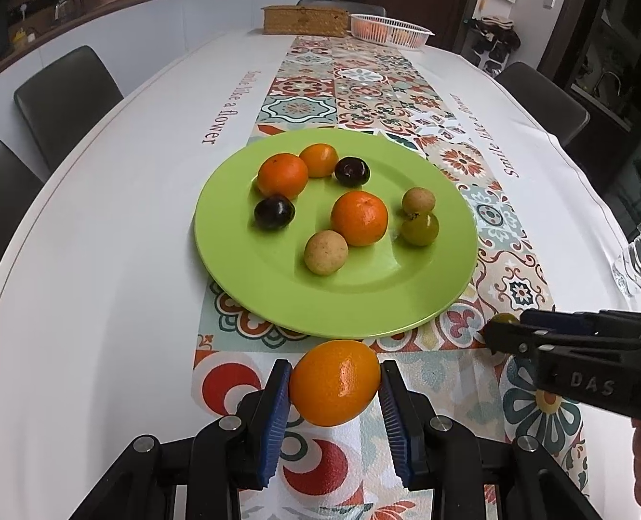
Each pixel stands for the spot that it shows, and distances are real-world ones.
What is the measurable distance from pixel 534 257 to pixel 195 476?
309 mm

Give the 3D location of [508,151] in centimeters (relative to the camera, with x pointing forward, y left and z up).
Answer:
(36.6, -28.3, 17.6)

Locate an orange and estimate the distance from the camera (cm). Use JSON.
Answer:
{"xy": [334, 382], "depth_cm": 10.0}

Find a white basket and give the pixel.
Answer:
(391, 31)

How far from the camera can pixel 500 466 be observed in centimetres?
5.4

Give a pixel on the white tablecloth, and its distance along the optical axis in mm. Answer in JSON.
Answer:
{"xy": [97, 254], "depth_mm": 205}

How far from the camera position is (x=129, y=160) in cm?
28.7

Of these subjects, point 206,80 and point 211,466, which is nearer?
point 211,466

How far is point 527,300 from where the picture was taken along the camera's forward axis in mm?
206

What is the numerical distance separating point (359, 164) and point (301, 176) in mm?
51

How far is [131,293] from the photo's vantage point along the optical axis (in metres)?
0.187

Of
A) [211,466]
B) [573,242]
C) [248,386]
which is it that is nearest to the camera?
[211,466]

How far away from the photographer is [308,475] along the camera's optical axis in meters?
0.129

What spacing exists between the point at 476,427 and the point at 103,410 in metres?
0.242

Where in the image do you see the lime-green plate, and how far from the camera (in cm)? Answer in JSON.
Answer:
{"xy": [251, 274], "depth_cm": 18.5}

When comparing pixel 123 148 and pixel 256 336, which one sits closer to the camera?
pixel 256 336

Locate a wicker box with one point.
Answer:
(307,19)

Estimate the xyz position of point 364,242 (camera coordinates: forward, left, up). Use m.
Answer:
(0.201, -0.030, 0.012)

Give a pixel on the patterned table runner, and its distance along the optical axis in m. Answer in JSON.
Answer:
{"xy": [377, 86], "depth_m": 0.441}

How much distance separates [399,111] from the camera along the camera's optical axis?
0.381 m

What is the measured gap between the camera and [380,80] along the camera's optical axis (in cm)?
46.8

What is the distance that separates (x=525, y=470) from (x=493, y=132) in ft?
1.647

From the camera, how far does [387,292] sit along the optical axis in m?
0.186
